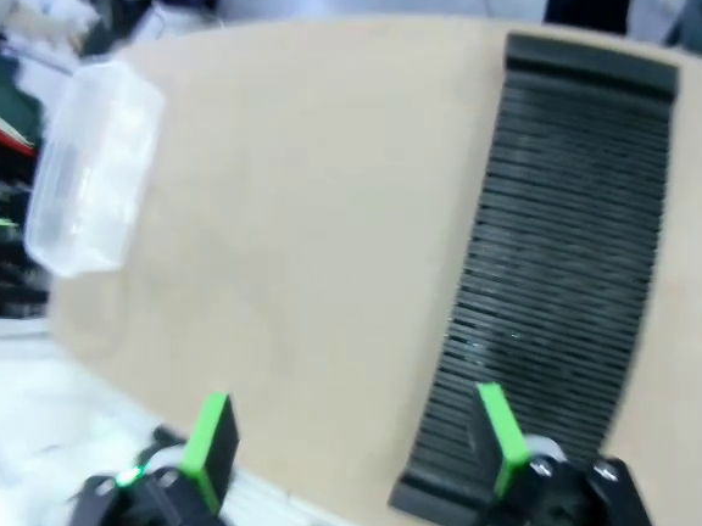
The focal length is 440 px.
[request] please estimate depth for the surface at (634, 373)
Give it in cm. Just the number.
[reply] 33.0
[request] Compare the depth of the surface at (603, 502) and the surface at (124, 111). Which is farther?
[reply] surface at (124, 111)
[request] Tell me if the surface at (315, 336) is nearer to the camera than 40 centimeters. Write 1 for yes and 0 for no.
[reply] 0
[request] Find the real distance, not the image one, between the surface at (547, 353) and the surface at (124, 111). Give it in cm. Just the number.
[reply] 60.5
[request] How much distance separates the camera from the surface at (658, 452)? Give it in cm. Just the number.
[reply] 30.8
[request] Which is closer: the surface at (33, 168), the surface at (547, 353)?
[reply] surface at (547, 353)
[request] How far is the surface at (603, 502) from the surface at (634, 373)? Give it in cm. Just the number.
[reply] 32.5
